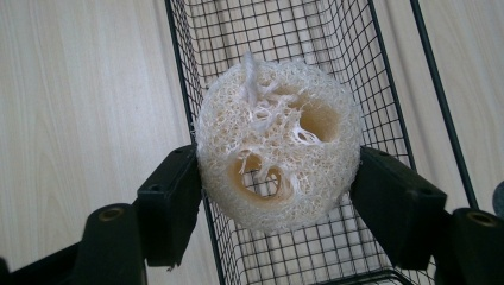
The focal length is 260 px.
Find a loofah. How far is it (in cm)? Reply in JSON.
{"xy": [277, 126], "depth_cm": 8.4}
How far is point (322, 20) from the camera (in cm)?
26.8
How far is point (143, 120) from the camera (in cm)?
26.2
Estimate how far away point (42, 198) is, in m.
0.26
